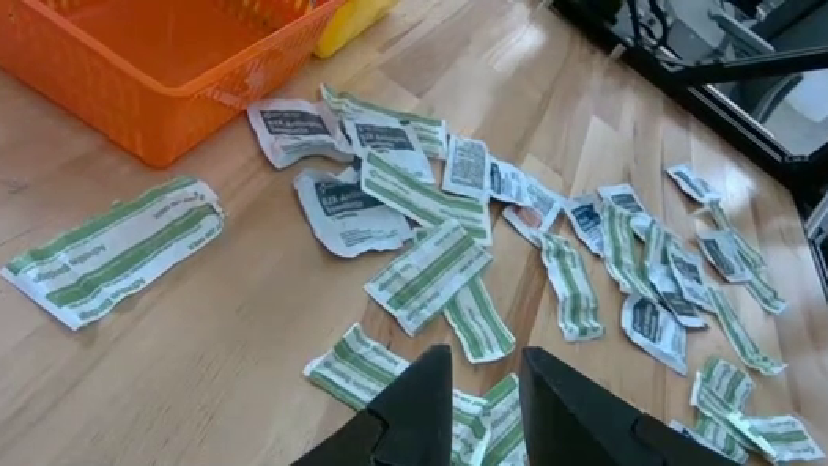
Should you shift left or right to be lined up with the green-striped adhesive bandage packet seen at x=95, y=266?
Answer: left
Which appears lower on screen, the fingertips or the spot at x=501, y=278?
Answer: the fingertips
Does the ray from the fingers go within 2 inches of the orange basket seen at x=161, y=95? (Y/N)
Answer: N
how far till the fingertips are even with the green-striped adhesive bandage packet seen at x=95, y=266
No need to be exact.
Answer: 9 centimetres
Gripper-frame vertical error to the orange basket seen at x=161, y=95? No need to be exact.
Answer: up by 6 centimetres
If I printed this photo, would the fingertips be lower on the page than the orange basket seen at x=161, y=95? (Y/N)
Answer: Y
